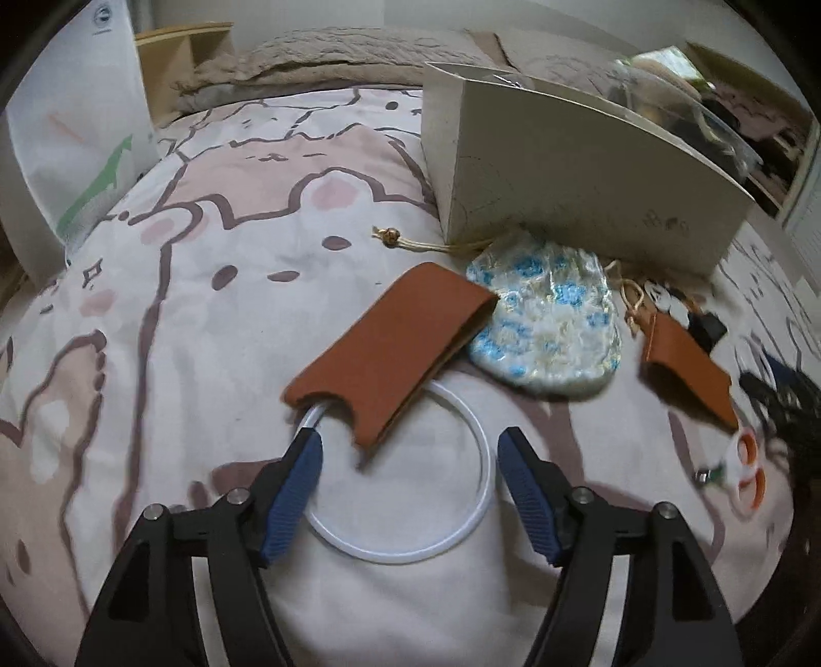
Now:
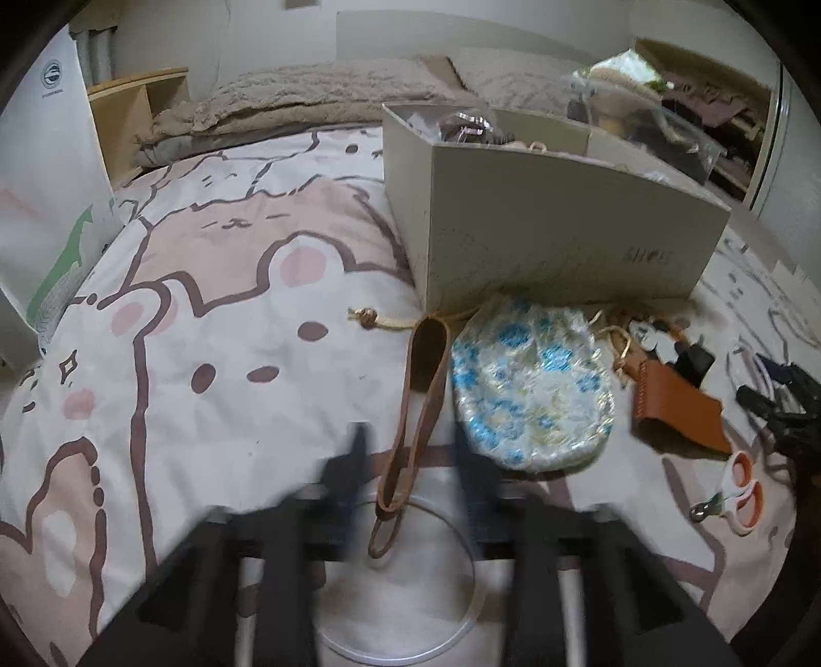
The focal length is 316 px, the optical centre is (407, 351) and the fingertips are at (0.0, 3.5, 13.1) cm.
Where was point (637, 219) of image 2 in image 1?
[659, 182]
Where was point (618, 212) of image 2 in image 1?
[640, 170]
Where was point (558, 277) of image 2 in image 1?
[577, 224]
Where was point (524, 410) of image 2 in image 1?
[531, 333]
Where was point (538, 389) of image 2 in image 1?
[547, 318]
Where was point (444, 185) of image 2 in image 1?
[474, 116]
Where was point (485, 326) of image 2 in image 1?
[502, 255]
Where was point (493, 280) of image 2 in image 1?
[514, 215]
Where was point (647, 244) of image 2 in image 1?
[667, 211]
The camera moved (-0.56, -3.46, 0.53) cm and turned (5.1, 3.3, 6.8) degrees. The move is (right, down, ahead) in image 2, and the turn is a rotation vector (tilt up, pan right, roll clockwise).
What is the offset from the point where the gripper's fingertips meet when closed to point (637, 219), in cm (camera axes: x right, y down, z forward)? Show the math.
Match in image 1: (659, 182)
Lens distortion: too large to triangulate
Depth ≈ 15.9 cm
Right of the camera ≈ 15.7 cm
Down from the camera ≈ -9.0 cm
From the fingertips = (right, down, depth) − fingertips = (15.7, -9.0, 15.9) − (0.0, 3.5, 13.1) = (15.7, -12.5, 2.8) cm
If I closed now, would that point be between the fingertips? no
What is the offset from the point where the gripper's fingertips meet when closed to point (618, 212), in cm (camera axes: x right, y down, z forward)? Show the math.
Match in image 1: (640, 170)
Lens distortion: too large to triangulate
Depth ≈ 15.5 cm
Right of the camera ≈ 13.6 cm
Down from the camera ≈ -9.0 cm
From the fingertips = (right, down, depth) − fingertips = (13.6, -9.0, 15.5) − (0.0, 3.5, 13.1) = (13.6, -12.5, 2.4) cm
If I closed now, would that point be between the fingertips? no
